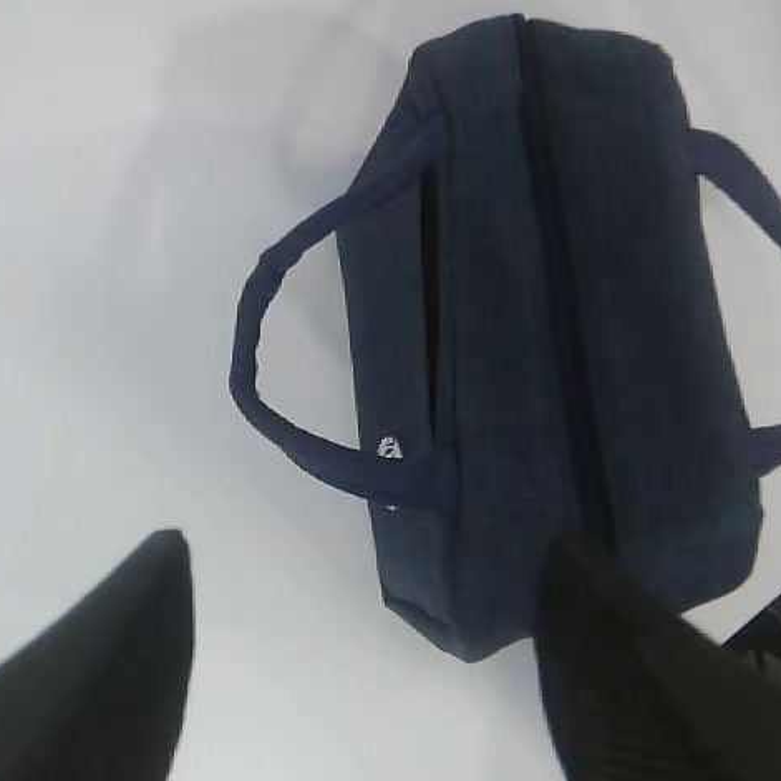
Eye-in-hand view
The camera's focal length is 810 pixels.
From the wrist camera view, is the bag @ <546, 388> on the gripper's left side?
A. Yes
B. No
B
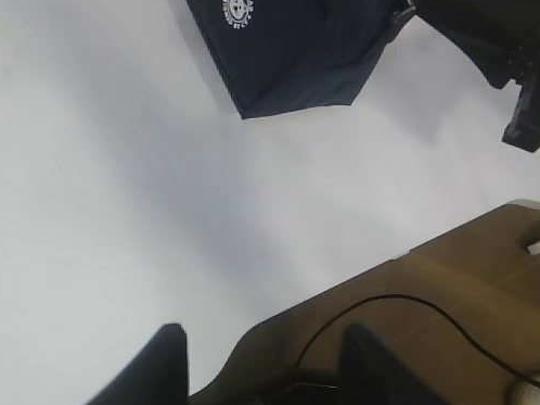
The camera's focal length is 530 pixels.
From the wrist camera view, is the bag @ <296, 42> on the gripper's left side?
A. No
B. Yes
A
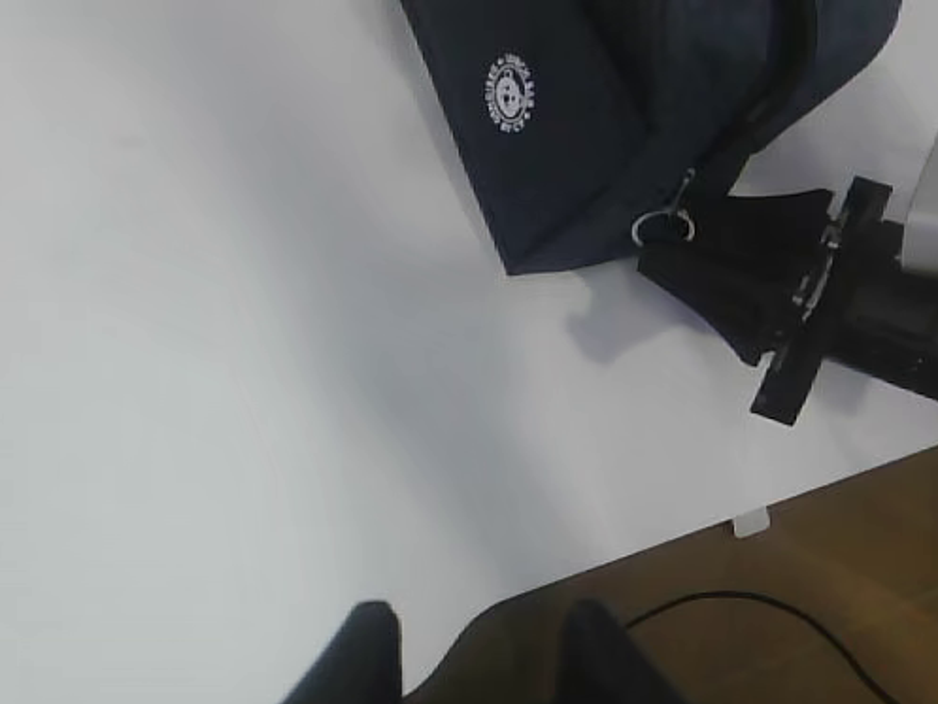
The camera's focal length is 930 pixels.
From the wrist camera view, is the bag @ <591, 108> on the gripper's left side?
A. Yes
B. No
B
